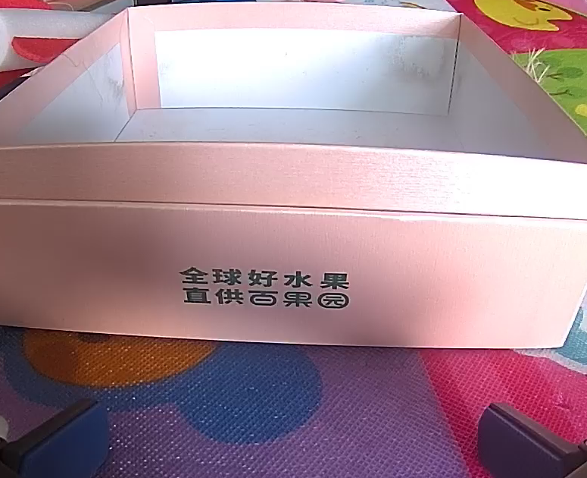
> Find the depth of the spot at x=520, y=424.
0.103 m
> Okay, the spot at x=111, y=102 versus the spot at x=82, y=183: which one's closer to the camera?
the spot at x=82, y=183
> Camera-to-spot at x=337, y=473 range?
0.138 m
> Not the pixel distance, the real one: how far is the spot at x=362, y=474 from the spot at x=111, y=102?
0.200 m
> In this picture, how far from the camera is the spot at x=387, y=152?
0.127 m
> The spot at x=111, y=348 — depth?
0.172 m
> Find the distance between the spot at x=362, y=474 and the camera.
0.137 m
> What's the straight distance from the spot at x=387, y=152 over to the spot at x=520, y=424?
0.066 m
